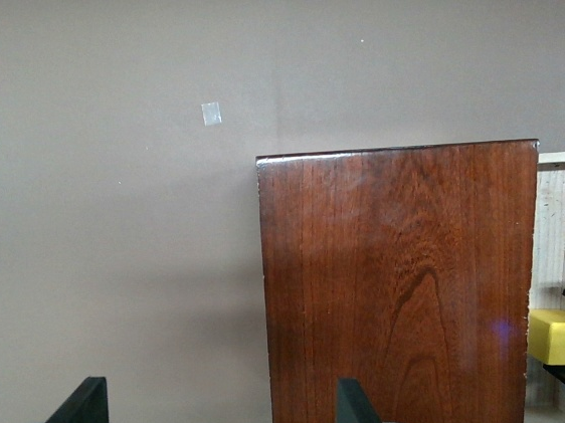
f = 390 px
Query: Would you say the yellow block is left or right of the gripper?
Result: Right.
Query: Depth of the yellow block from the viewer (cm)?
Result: 41 cm.
